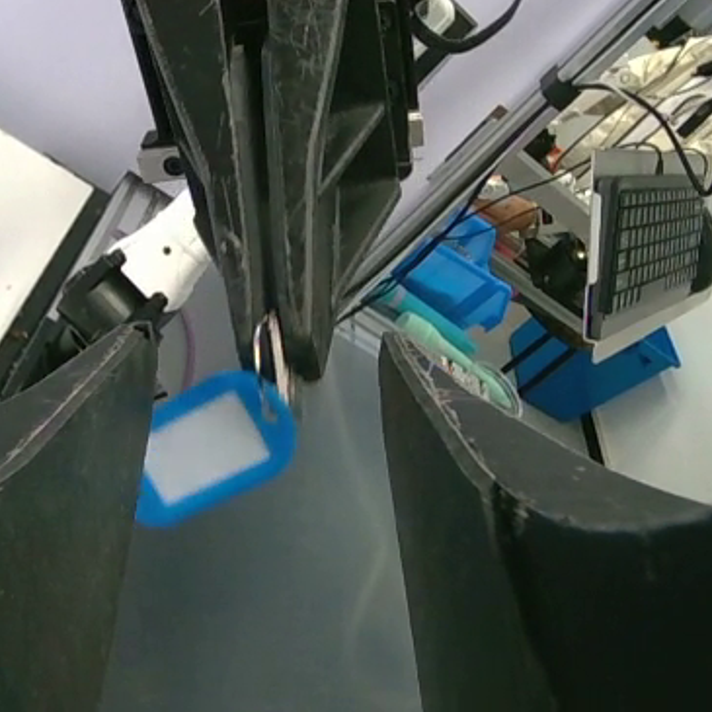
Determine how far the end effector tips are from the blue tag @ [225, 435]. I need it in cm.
about 2.0 cm
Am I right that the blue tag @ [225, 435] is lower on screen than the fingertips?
yes
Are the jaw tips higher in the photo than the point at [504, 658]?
yes
